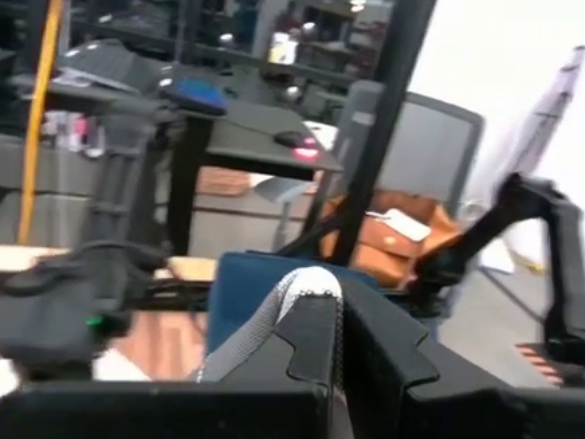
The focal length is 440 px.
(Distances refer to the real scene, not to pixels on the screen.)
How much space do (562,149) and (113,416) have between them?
3.49 meters

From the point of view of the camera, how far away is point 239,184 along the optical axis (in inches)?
106.61

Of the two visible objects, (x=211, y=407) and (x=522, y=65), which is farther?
(x=522, y=65)

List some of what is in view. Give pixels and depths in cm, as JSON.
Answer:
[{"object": "grey towel", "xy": [294, 293], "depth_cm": 9.5}]

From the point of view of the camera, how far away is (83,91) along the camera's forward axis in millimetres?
895

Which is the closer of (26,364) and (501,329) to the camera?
(26,364)

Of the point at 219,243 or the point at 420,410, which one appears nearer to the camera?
the point at 420,410

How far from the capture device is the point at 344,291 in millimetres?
94

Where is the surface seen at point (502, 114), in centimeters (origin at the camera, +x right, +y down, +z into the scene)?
(140.6, -70.3, 292.8)

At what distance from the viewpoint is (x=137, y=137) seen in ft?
1.42

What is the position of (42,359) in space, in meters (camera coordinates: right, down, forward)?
(-0.153, 0.085, 0.259)

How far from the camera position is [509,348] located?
6.343 ft

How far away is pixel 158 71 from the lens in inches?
44.62

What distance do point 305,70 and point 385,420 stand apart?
128.46 inches

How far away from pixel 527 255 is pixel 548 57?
1.30 m

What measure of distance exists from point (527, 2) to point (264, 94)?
178.7cm

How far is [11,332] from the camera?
253mm

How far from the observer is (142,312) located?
71.7cm
